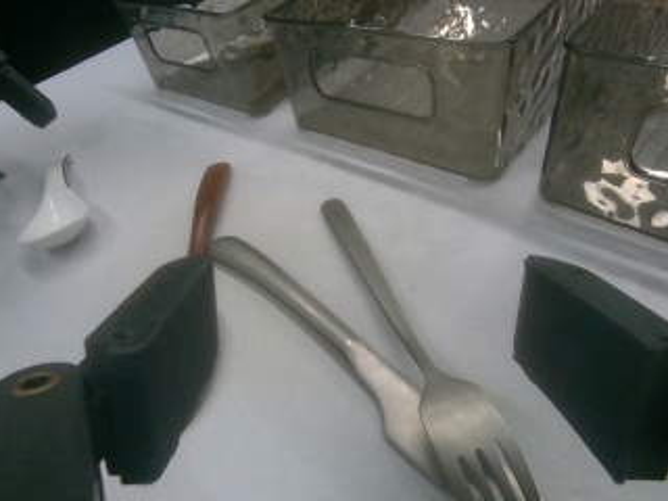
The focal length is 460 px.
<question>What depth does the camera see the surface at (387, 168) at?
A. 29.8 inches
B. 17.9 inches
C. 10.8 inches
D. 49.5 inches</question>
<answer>C</answer>
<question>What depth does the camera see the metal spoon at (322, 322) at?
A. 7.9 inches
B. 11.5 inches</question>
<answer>A</answer>
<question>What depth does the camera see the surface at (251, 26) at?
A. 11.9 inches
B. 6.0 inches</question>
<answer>A</answer>
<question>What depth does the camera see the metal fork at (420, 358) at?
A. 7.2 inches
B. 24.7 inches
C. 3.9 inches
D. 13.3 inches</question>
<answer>A</answer>
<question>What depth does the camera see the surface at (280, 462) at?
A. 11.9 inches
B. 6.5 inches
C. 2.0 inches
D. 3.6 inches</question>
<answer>B</answer>
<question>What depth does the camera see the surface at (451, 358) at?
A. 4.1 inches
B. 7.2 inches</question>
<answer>B</answer>
